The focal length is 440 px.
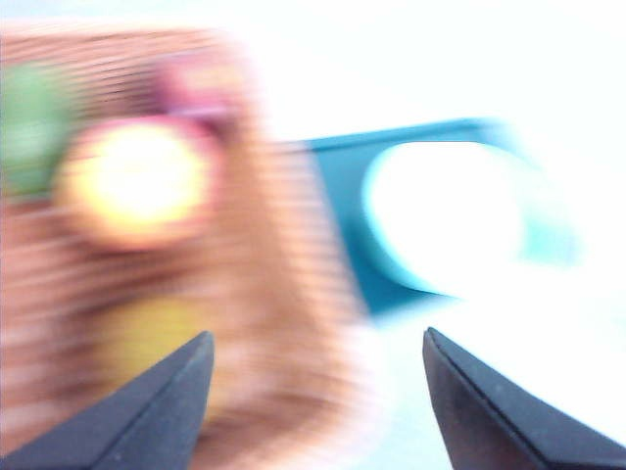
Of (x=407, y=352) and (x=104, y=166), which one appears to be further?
(x=407, y=352)

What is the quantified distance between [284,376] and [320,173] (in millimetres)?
163

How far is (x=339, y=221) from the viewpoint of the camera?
34.6cm

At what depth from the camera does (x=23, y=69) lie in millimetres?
249

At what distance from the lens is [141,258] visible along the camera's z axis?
0.28 metres

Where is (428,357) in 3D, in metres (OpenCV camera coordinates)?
(0.030, 0.032, 0.115)

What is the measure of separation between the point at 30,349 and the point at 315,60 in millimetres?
322

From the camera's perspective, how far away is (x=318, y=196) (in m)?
0.35

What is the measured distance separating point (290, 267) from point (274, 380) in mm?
71

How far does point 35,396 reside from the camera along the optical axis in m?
0.24

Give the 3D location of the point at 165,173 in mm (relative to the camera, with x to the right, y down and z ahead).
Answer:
(-78, -32, 235)

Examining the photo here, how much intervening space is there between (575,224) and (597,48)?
0.29m

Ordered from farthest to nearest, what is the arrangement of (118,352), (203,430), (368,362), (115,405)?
1. (368,362)
2. (203,430)
3. (118,352)
4. (115,405)

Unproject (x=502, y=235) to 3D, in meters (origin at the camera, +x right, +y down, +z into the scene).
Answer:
(0.159, 0.000, 0.372)

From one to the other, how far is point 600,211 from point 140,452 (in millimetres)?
487

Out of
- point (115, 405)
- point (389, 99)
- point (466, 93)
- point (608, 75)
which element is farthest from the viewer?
point (608, 75)

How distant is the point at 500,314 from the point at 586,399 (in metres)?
0.09

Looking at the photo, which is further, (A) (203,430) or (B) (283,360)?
(B) (283,360)

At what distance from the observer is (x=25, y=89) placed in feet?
0.80

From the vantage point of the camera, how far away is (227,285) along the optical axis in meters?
0.29

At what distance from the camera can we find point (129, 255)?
0.28 m

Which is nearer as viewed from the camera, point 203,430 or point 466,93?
point 203,430

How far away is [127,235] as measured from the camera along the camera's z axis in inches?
9.53
